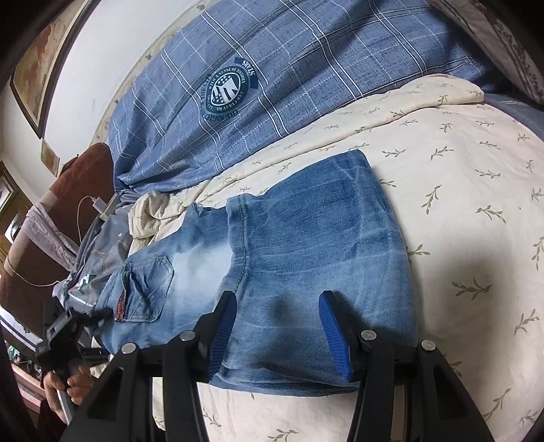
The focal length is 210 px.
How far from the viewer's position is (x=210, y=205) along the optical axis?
0.372 meters

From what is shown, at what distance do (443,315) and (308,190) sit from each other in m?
0.129

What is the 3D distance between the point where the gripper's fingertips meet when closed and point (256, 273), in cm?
4.0

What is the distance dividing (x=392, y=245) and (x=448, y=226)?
0.168 ft

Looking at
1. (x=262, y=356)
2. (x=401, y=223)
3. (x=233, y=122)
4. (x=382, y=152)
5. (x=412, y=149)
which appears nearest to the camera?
(x=262, y=356)

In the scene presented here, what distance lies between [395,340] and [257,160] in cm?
33.4

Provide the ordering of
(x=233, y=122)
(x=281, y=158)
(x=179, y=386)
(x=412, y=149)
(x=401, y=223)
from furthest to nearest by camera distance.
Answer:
(x=233, y=122) → (x=281, y=158) → (x=412, y=149) → (x=401, y=223) → (x=179, y=386)

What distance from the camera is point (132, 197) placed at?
1.837ft

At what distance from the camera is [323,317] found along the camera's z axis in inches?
4.13

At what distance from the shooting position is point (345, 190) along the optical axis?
0.141m

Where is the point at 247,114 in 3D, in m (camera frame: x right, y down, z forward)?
(-0.055, -0.245, 0.352)

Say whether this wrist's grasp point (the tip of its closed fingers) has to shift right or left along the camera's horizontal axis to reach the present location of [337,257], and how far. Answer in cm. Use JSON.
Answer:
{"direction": "right", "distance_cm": 3.8}

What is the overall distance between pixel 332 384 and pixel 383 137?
24.2cm

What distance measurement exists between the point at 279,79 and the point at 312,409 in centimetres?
44.5

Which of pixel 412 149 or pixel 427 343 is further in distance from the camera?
pixel 412 149

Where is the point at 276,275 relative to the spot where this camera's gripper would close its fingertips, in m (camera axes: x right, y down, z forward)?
(-0.001, -0.011, 0.024)

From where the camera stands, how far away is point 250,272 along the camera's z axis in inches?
6.61

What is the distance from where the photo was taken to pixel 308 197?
0.509 feet

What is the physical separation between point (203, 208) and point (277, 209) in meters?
0.159

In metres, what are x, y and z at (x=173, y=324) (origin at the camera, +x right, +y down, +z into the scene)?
(-0.113, 0.092, 0.198)

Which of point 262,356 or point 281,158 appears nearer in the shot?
point 262,356

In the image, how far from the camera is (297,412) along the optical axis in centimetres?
10.3

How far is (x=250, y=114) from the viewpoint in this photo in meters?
0.353

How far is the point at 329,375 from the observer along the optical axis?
0.297ft

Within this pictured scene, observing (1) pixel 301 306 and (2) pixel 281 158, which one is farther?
(2) pixel 281 158

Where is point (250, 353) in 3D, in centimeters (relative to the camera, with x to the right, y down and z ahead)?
(-1.6, 7.2, 11.8)

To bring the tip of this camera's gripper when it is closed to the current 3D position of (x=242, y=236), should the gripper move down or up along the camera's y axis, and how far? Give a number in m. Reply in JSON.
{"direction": "up", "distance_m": 0.039}
